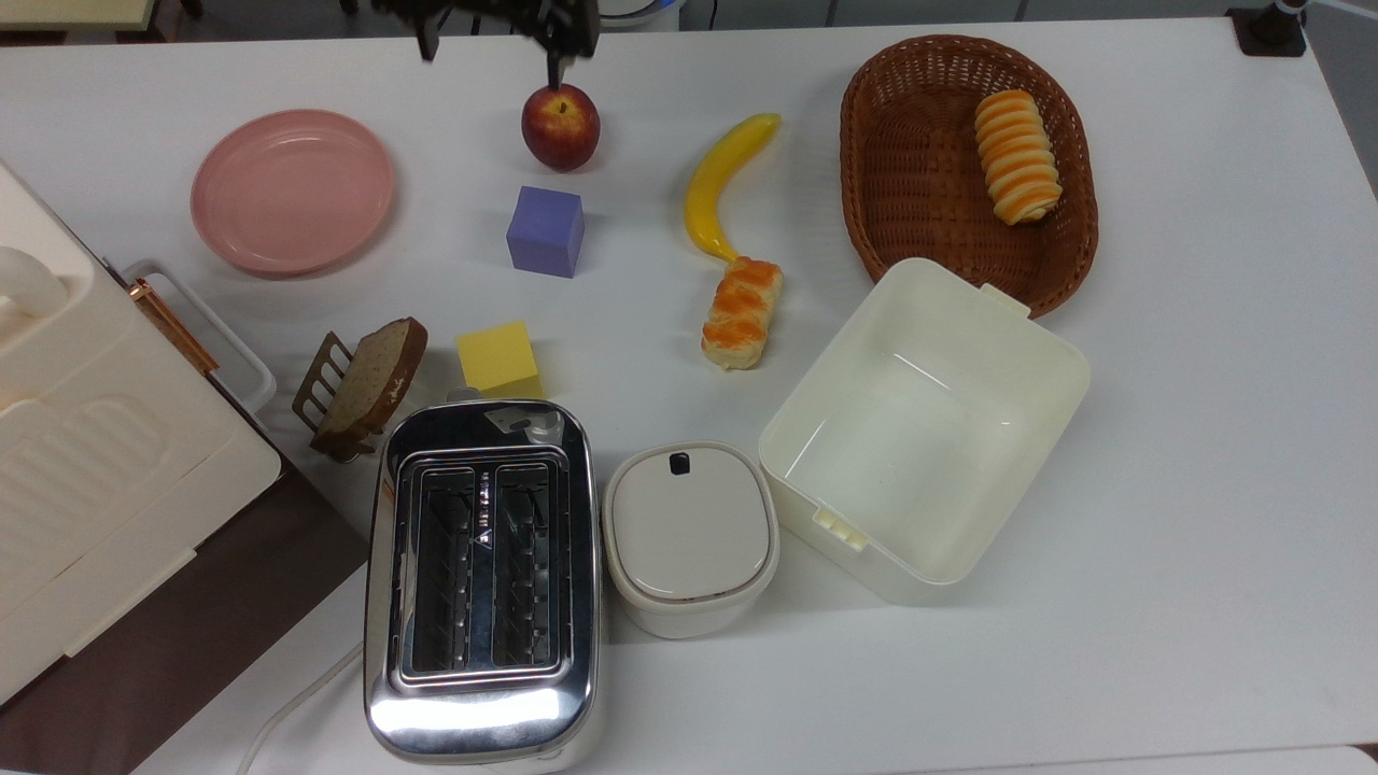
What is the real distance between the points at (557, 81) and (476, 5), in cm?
8.0
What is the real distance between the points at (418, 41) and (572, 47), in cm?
11.4
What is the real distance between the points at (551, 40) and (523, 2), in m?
0.034
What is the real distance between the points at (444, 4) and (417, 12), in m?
0.029
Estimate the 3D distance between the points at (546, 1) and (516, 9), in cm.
3.2
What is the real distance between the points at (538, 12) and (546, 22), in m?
0.008
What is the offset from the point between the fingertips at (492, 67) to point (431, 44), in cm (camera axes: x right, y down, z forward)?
-4.1, -1.1, -1.4
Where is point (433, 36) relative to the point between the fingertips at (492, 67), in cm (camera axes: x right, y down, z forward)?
-3.9, -1.7, -1.4
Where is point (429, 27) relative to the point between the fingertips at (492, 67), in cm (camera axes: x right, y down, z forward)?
-3.9, -1.9, -2.5
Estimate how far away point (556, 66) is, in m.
0.669
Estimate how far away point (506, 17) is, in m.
0.622
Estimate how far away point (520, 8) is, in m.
0.618
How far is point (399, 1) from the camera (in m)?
0.644
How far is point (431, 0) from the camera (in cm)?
62.1
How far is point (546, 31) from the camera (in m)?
0.637
